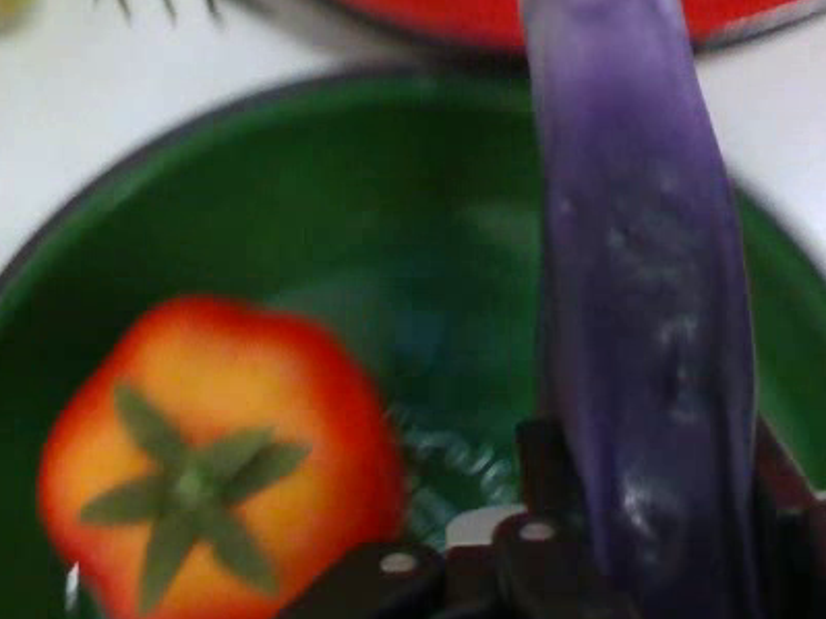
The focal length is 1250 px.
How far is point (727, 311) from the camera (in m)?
0.17
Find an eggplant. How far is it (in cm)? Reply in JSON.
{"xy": [644, 363], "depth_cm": 16.7}
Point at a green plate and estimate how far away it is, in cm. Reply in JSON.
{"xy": [365, 203], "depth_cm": 29.0}
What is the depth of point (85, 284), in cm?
27.8
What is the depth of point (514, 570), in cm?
13.7
